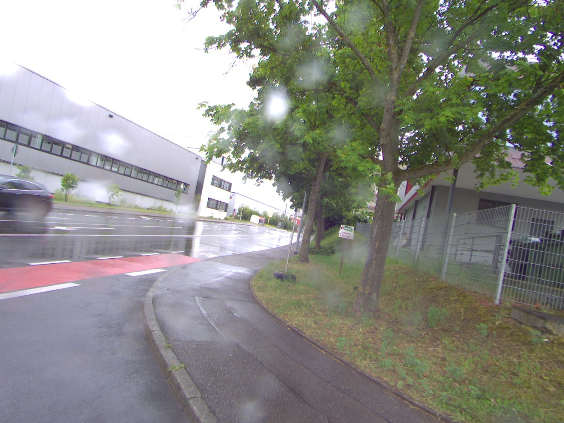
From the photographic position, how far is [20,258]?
7313 mm

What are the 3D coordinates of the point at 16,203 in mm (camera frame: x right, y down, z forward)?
(-10834, -312, 13678)

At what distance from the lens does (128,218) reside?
2498 cm

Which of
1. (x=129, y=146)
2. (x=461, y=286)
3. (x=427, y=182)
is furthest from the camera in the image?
(x=129, y=146)

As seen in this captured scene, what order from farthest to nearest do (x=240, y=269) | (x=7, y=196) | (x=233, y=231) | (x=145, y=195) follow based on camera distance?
(x=145, y=195), (x=233, y=231), (x=7, y=196), (x=240, y=269)

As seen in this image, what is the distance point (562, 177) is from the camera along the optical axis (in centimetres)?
687

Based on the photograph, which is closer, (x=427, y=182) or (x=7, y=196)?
(x=427, y=182)

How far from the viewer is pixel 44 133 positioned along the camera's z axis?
29188 mm

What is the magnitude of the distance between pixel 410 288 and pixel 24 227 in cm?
1249

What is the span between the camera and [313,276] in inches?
428

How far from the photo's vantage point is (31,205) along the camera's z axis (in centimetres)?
1439

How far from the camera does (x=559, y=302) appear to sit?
5.93 m

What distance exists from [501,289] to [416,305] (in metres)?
1.49

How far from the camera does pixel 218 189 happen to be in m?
60.5

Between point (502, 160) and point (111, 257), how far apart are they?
10.1 meters

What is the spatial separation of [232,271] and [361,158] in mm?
5879

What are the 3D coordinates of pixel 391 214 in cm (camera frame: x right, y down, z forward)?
(194, 6, 628)

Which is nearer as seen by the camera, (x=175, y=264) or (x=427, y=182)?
(x=427, y=182)

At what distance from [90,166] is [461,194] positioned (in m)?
32.6

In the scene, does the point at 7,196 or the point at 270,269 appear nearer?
the point at 270,269

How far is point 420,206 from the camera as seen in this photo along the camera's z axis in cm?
2292

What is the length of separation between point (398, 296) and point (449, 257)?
1.42m

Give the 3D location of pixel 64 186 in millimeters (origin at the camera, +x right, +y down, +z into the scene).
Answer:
(-16960, -1880, 26360)
